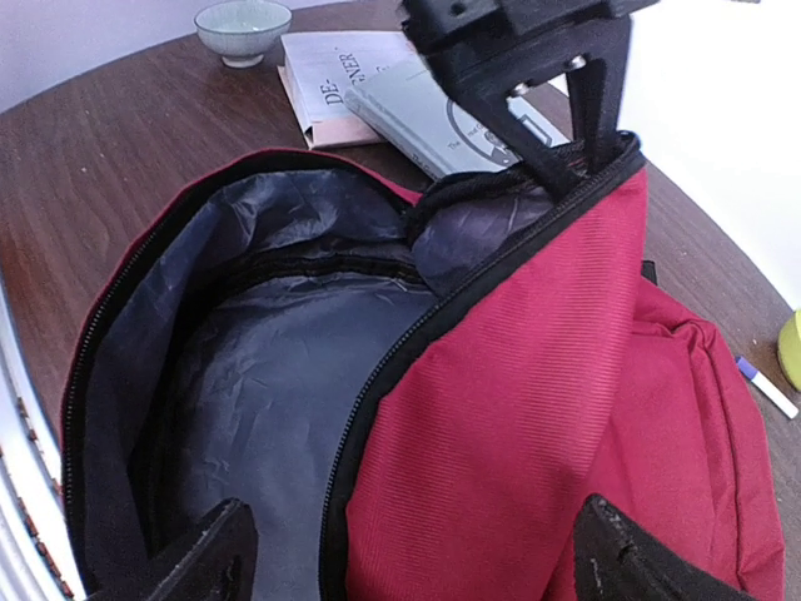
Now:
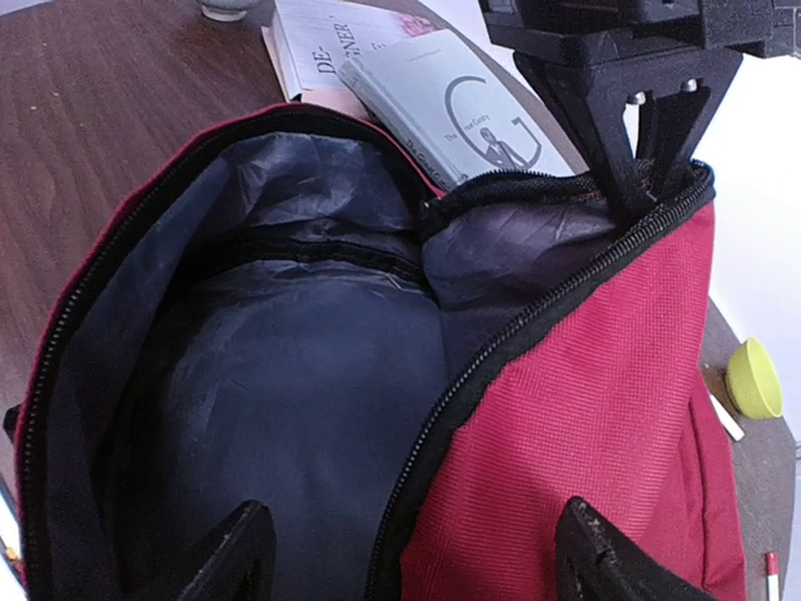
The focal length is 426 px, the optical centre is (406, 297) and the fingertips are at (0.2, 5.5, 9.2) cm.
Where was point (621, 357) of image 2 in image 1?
[546, 328]
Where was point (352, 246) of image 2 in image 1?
[354, 257]
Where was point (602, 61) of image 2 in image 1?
[465, 69]
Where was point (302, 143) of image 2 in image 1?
[279, 179]
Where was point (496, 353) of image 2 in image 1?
[417, 335]
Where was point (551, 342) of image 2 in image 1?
[469, 322]
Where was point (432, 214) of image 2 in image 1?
[409, 222]
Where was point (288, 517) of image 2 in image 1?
[301, 495]
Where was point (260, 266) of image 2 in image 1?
[277, 283]
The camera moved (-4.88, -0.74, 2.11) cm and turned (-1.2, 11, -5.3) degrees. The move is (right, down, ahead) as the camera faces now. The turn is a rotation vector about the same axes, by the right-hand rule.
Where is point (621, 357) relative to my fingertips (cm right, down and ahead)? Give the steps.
Match in image 1: (546, 328)
Lens distortion: too large to triangulate
Depth ~ 11.2 cm
Right of the camera ~ 6.2 cm
Down from the camera ~ 1.7 cm
Offset = (right, down, depth) - fingertips = (6.2, 1.7, 11.2) - (0.2, 5.5, 9.2) = (6.0, -3.8, 2.0) cm
Would closing now pinch that exact spot? no
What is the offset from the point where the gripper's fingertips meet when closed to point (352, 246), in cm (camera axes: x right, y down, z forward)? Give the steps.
Match in image 1: (354, 257)
Lens distortion: small
With the camera's turn undone = (354, 257) rotated by (1.2, -11, 5.3) degrees = (272, 237)
Shift in x = 272 - 352 = -80 px
Pixels from centre = 272 - 406 = -134 px
Depth = (focal length * move right - pixels from centre * move ahead) / shift = (426 * (-4.88) - (-134) * 2.11) / (-80) = (-2078.88 - (-282.74)) / (-80) = -1796.14 / (-80) = 22.5 cm
Right of the camera = (x - centre x) * depth / focal length = (352 - 406) * 22.5 / 426 = -2.9 cm
Down from the camera = (y - centre y) * depth / focal length = (246 - 297) * 22.5 / 426 = -2.7 cm
Offset = (right, down, depth) - fingertips = (-2.9, -2.7, 22.5) - (0.2, 5.5, 9.2) = (-3.1, -8.2, 13.3) cm
Would closing now pinch that exact spot? no
